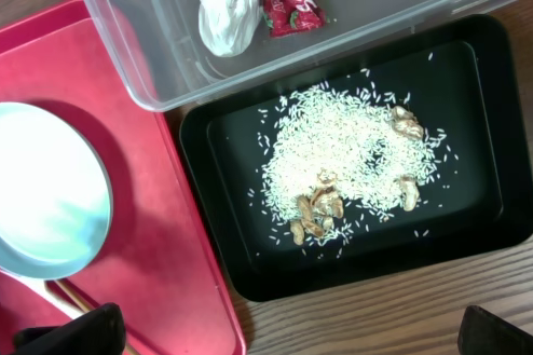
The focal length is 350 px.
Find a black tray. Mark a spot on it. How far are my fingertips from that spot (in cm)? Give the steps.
Where the fingertips would meet: at (290, 322), depth ≈ 9.5 cm
Black tray: at (461, 84), depth ≈ 30.0 cm
Ahead = object depth - fingertip depth = 30.0 - 9.5 = 20.5 cm
Right of the fingertips ≈ 14.7 cm
Down from the fingertips ≈ -12.9 cm
Distance = sqrt(ahead^2 + right^2 + down^2) = sqrt(20.5^2 + 14.7^2 + (-12.9)^2) = 28.3 cm
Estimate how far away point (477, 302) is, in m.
0.34
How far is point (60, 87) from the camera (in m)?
0.34
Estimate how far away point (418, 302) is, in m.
0.35
